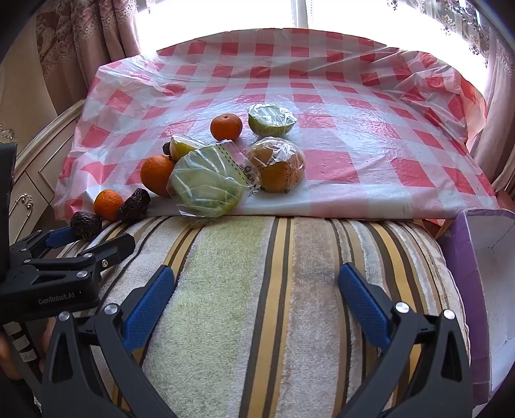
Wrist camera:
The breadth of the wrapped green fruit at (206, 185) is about 59 millimeters.
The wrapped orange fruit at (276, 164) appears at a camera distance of 168 millimeters.
